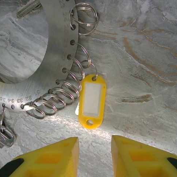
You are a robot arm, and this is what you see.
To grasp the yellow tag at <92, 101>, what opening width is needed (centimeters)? 2.2 cm
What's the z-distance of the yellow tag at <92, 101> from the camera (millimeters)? 126 mm
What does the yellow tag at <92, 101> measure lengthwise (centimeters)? 4.7 cm
